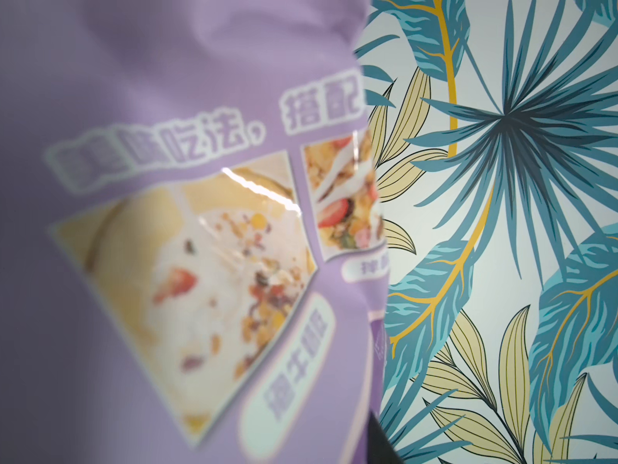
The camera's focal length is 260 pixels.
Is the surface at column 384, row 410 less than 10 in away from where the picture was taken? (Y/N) N.
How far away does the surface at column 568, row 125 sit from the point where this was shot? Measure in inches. 21.3 in.
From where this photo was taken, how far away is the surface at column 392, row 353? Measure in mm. 565 mm.
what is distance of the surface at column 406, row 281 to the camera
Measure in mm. 559 mm.
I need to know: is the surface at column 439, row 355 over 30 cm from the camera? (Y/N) Y.
